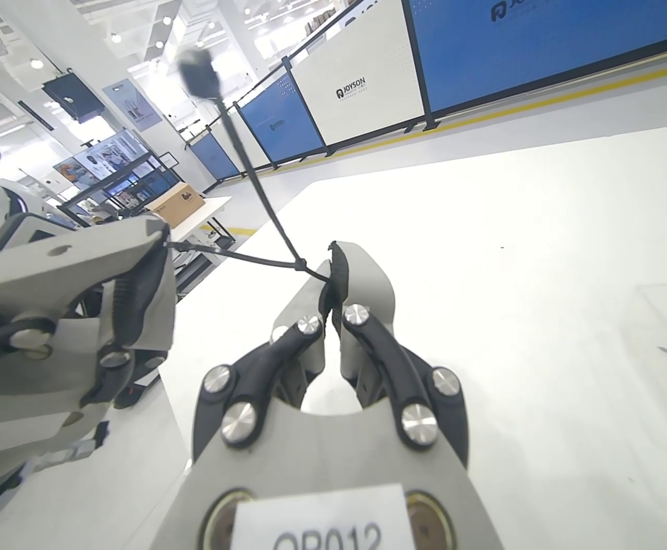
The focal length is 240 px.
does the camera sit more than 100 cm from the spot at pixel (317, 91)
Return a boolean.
true
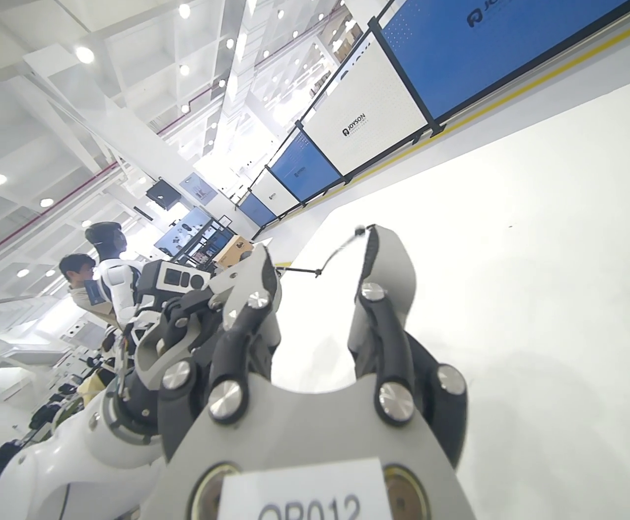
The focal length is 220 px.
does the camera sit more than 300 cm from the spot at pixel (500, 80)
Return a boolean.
false
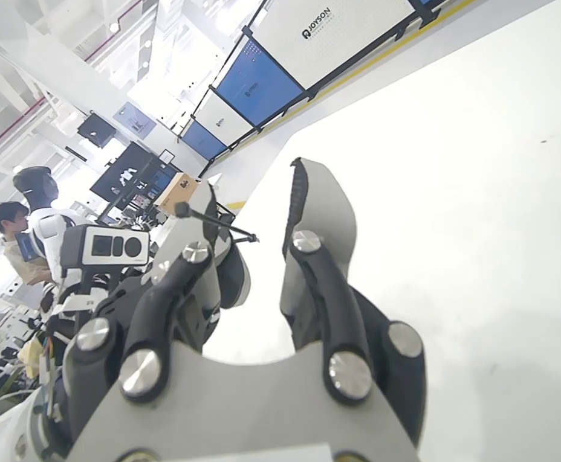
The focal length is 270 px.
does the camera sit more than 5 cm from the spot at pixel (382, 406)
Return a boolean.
true
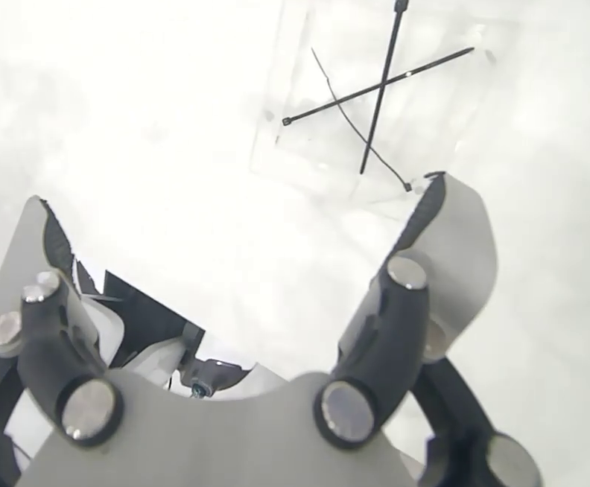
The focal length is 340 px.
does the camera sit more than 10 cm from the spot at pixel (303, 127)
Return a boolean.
true
